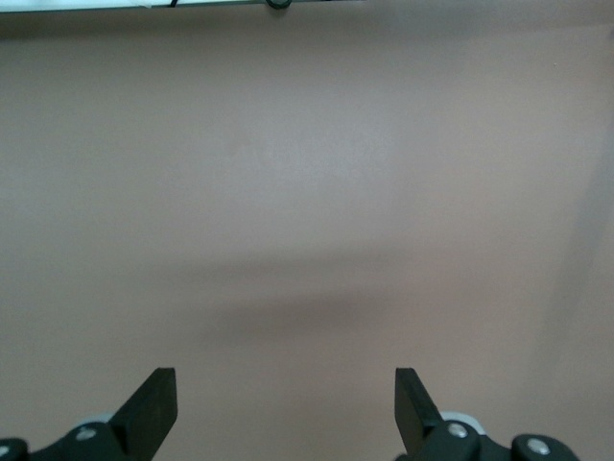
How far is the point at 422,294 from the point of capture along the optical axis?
568mm

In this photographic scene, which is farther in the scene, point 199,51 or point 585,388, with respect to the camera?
point 585,388

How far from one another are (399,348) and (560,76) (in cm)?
46.2

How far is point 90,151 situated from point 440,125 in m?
0.502

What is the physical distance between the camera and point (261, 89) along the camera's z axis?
522 mm

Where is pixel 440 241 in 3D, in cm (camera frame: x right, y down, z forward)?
(19.6, 1.0, 55.7)

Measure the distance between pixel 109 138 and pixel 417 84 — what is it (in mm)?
443

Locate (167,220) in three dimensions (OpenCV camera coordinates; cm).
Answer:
(-20.8, -2.1, 54.2)

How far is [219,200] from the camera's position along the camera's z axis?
54.1cm

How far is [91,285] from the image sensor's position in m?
0.551

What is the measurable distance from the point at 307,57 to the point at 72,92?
332 mm

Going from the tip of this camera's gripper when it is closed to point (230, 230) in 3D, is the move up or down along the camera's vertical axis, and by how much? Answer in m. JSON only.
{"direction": "up", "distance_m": 0.068}

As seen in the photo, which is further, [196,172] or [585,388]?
[585,388]

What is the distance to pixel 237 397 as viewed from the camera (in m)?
0.581

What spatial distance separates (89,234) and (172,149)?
0.176 m

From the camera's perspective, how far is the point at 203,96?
0.521m

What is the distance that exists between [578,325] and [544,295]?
77 millimetres

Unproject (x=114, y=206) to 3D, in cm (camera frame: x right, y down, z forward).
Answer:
(-28.3, -4.2, 53.6)

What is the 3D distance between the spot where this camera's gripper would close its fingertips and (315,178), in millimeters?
404

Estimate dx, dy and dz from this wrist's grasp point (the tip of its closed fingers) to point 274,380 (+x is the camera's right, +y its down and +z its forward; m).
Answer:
(-0.045, 0.166, 0.415)

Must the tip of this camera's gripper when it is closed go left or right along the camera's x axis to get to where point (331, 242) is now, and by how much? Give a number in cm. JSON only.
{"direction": "right", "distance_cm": 4.2}

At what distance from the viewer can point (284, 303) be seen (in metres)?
0.565

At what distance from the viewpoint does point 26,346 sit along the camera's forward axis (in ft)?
1.834

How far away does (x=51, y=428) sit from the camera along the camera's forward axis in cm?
57.4
